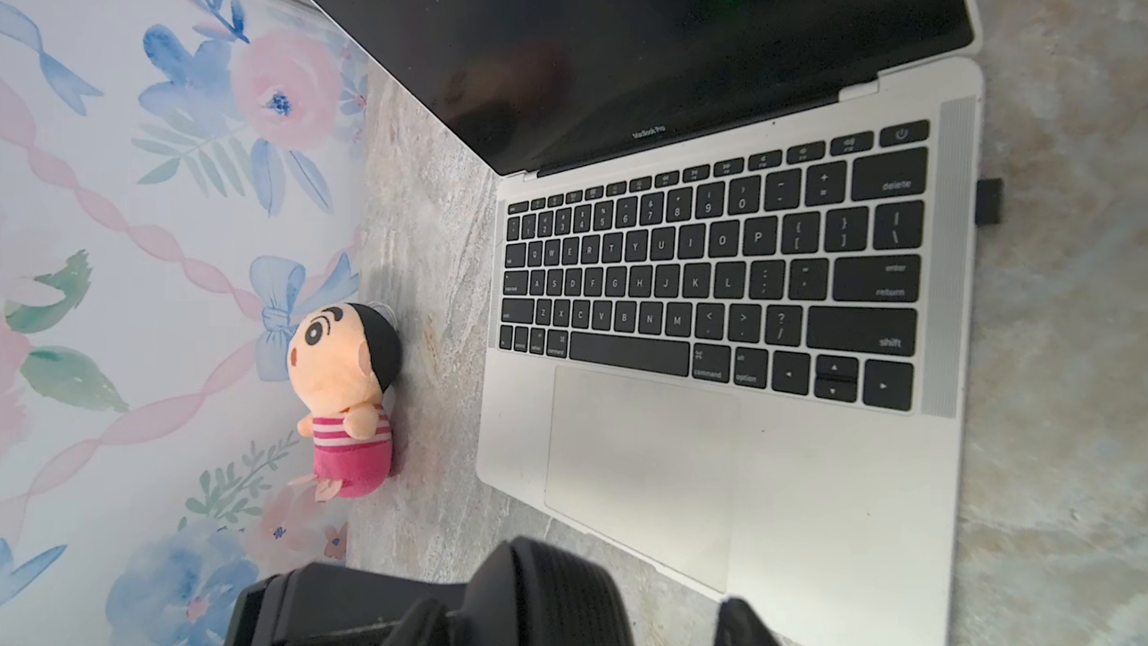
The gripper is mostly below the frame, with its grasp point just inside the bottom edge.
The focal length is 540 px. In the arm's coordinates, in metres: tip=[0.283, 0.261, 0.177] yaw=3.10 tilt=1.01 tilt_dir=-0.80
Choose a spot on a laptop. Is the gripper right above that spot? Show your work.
Laptop: at (845, 506)
Where the gripper would land: (590, 629)
Gap right in the picture ~ -0.026 m (measured parallel to the ground, though from here the point appears right of the landing spot)
Gap up in the picture ~ 0.001 m
Picture right, in the arm's axes = (cos(yaw), sin(yaw)) = (cos(3.10), sin(3.10)) = (-0.999, 0.042)
Picture up, in the arm's axes = (-sin(yaw), cos(yaw)) = (-0.042, -0.999)
Move = gap right * picture right + gap up * picture up = -0.026 * (-0.999, 0.042) + 0.001 * (-0.042, -0.999) = (0.026, -0.002) m
Target = tip + move = (0.283, 0.261) + (0.026, -0.002) = (0.309, 0.259) m
Length of the move = sqrt(0.026**2 + (-0.002)**2) = 0.026 m
Lined up (within 0.02 m)? 0.026 >= 0.02, so no
